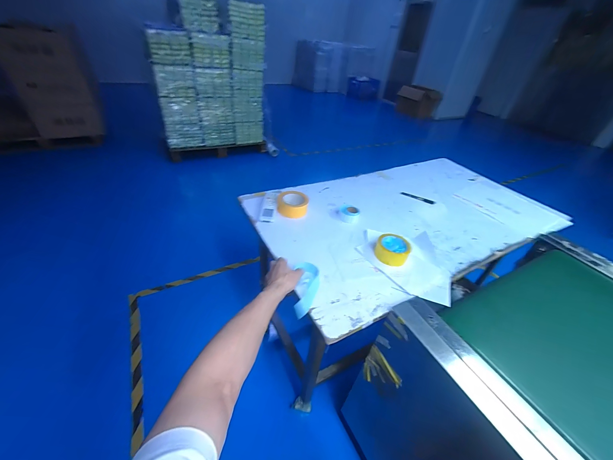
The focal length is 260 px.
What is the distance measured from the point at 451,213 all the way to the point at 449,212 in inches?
0.41

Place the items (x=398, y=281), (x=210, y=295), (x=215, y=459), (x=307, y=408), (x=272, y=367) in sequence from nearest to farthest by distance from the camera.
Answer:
(x=215, y=459) → (x=398, y=281) → (x=307, y=408) → (x=272, y=367) → (x=210, y=295)

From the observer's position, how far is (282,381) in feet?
4.154

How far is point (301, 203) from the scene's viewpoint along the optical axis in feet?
3.035

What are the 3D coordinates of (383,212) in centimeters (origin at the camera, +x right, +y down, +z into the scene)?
(29.5, -6.7, 98.4)

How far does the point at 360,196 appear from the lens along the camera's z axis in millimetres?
1066

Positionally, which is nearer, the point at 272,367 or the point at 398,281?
the point at 398,281

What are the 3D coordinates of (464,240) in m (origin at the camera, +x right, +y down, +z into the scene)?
(0.544, 0.035, 0.886)

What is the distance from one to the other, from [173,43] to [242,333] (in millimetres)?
2733

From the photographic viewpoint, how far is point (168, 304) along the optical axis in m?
1.454

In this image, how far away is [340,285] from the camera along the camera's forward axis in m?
0.680

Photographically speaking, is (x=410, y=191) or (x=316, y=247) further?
(x=410, y=191)

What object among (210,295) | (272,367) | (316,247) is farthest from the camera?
(210,295)

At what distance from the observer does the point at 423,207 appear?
103.9 cm

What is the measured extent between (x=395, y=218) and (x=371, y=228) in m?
0.145

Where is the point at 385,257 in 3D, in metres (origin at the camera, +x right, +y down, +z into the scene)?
(0.233, 0.082, 0.757)

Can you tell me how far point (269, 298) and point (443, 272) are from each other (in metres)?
0.523

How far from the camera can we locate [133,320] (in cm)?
135.3

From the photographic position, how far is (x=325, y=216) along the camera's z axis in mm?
925

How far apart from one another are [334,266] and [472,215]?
656mm

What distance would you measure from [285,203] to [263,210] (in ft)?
0.278

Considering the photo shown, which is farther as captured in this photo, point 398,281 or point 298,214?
point 298,214

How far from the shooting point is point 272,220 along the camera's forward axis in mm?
863
